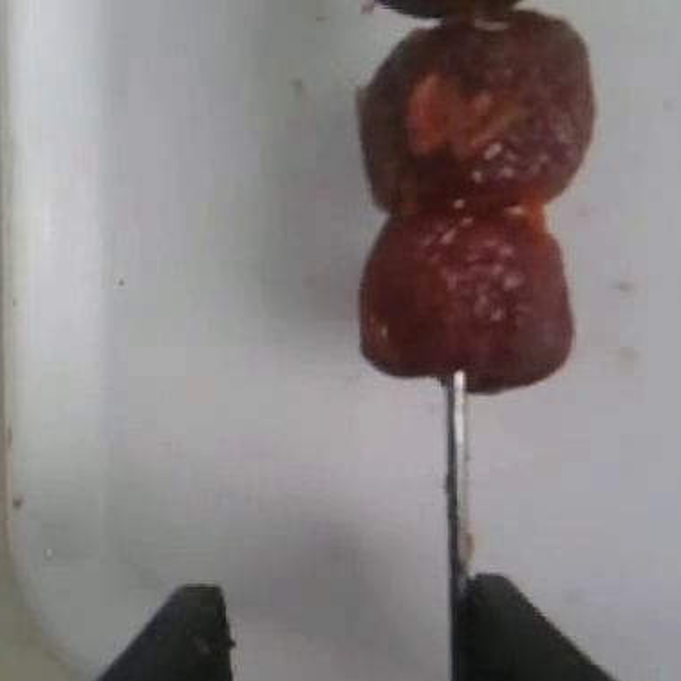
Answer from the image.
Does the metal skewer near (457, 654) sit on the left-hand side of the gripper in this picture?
No

